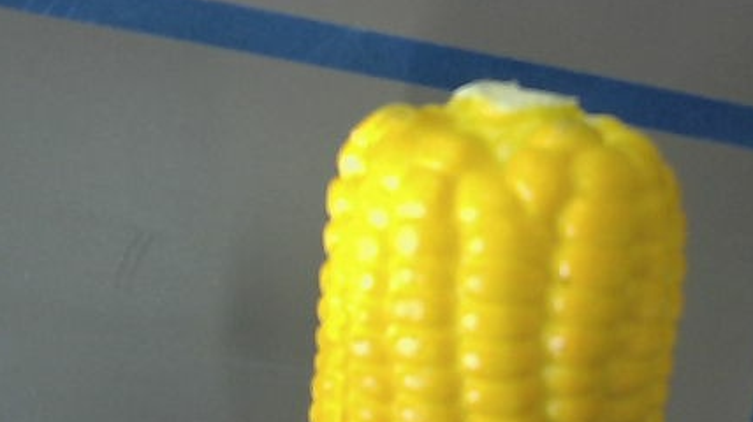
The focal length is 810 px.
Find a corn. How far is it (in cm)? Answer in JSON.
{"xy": [500, 306], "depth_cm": 9.2}
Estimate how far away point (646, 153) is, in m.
0.099
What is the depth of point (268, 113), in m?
0.171
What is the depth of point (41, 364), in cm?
17.4
